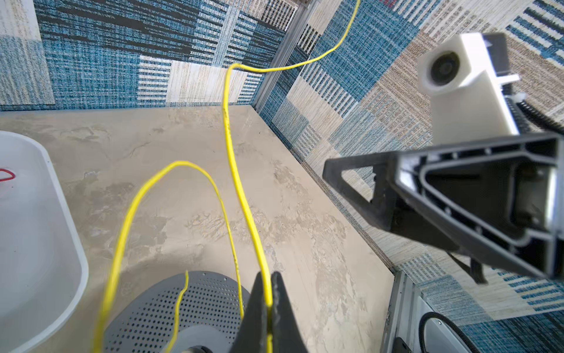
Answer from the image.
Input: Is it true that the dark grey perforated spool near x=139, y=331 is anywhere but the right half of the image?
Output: Yes
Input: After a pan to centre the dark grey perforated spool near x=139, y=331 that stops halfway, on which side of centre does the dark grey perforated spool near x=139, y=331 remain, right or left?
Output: Left
